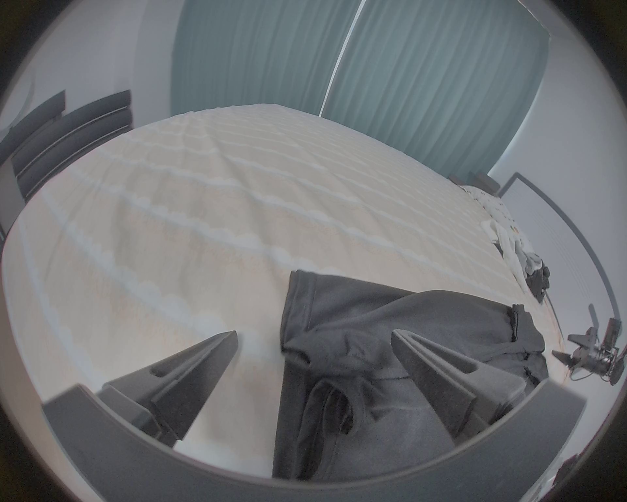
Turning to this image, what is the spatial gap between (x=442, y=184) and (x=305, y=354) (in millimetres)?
1047

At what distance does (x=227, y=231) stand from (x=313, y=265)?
89 millimetres

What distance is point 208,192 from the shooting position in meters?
0.179

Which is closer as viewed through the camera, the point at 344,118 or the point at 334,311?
the point at 334,311

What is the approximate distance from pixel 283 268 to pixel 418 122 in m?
1.645

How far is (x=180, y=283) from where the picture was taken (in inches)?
4.28

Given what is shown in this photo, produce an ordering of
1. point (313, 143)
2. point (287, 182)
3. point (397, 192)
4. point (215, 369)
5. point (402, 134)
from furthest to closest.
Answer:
point (402, 134) > point (313, 143) > point (397, 192) > point (287, 182) > point (215, 369)

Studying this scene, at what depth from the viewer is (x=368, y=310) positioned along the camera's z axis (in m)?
0.138

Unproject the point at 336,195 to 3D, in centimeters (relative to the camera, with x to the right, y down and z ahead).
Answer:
(3.6, -8.8, 25.6)

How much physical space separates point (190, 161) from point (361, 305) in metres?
0.310

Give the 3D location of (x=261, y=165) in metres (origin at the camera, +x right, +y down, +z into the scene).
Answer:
(-0.084, -0.140, 0.252)

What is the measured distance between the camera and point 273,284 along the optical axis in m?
0.133

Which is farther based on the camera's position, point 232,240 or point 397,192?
point 397,192

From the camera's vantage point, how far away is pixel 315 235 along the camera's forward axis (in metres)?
0.185

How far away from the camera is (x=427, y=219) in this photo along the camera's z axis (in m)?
0.323

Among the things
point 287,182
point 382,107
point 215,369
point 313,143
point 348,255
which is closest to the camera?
point 215,369

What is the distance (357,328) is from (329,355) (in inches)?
1.27

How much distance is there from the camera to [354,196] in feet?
0.889

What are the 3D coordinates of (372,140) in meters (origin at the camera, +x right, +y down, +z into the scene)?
(0.332, -0.619, 0.810)

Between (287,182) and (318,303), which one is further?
(287,182)

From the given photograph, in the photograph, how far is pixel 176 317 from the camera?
9.4 cm

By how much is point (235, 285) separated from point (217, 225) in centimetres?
7.0

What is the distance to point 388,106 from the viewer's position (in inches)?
39.28
